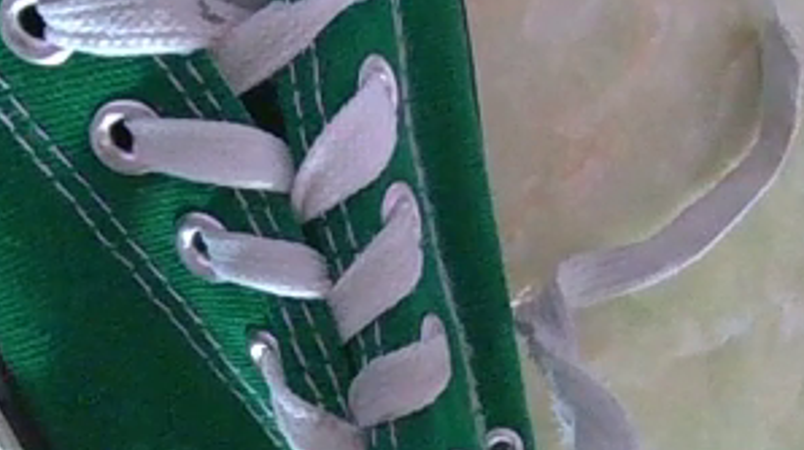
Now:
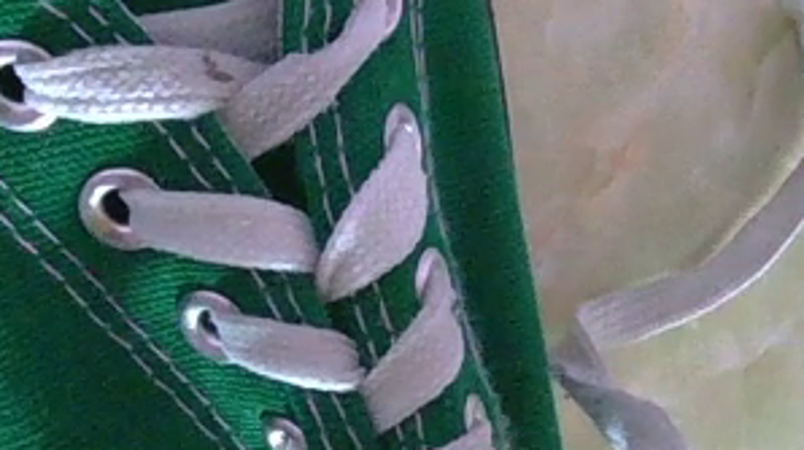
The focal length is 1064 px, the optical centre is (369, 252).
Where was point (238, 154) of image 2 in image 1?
[227, 88]
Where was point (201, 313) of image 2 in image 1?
[194, 234]
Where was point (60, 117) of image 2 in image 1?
[75, 50]
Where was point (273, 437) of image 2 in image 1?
[255, 351]
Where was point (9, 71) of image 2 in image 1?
[32, 10]
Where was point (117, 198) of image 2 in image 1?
[123, 126]
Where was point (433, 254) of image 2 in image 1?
[402, 188]
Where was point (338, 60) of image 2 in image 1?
[316, 9]
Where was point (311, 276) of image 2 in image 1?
[287, 196]
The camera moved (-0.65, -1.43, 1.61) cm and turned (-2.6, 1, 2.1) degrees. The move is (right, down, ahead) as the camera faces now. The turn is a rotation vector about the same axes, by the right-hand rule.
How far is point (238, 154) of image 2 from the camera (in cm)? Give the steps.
Same point in image 1: (227, 88)
Lens distortion: small
Without the rotation = (227, 88) rotated by (2.6, -1, -2.1) degrees = (200, 43)
Disparity in y = 43 - 154 = -111 px
Pixels from centre = 43 - 252 = -209 px
Depth = (focal length × move down - pixels from centre × move ahead) / disparity = (1064 × (-1.43) - (-209) × 1.61) / (-111) = (-1521.52 - (-336.49)) / (-111) = -1185.03 / (-111) = 10.7 cm
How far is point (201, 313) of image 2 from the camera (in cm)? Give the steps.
Same point in image 1: (194, 234)
Lens distortion: small
Without the rotation = (194, 234) rotated by (2.6, -1, -2.1) degrees = (173, 192)
Disparity in y = 192 - 313 = -121 px
Pixels from centre = 192 - 252 = -60 px
Depth = (focal length × move down - pixels from centre × move ahead) / disparity = (1064 × (-1.43) - (-60) × 1.61) / (-121) = (-1521.52 - (-96.6)) / (-121) = -1424.92 / (-121) = 11.8 cm
